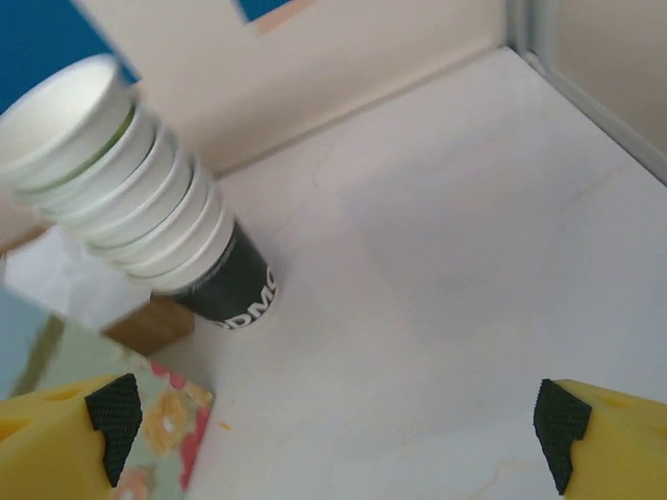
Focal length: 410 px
- I want the one farther from the camera, the spot at <401, 359> or the spot at <608, 135>. Format: JSON
- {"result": "spot at <608, 135>"}
- please estimate depth for the dark cup at pixel <229, 292>
Report lengths in m. Format: JSON
- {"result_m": 0.296}
- I'd like the distance from the camera to the spot at <295, 178>. Report lengths in m. Format: JSON
- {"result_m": 0.438}
- So how much further back is the spot at <330, 170> than the spot at <507, 128>, then? Report lengths in m. Format: JSON
- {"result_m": 0.056}
- Which one is farther, camera-wise: the spot at <230, 377> or the spot at <242, 215>? Format: JSON
- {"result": "spot at <242, 215>"}
